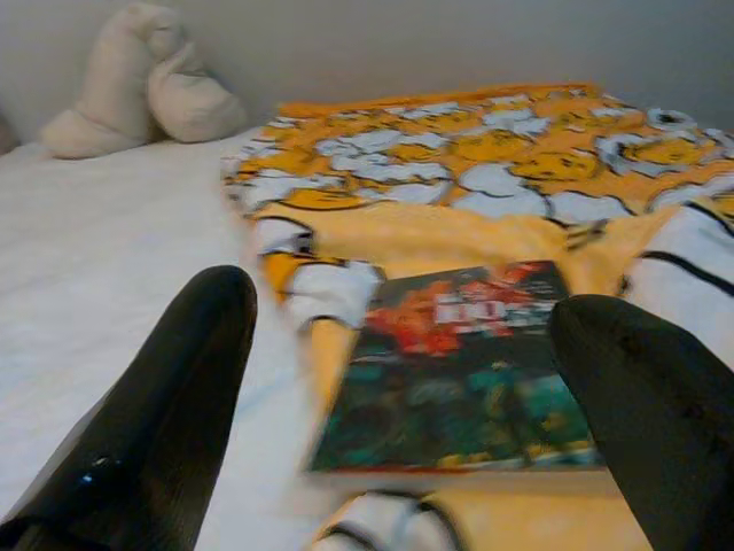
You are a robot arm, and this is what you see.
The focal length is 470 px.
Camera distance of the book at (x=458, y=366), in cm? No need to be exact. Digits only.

25

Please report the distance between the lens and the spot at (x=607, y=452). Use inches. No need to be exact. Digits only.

3

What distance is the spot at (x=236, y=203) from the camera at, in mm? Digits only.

614

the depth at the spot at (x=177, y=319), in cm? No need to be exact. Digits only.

8

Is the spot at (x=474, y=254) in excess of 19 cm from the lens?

Yes

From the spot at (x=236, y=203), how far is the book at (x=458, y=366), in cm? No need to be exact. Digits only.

45

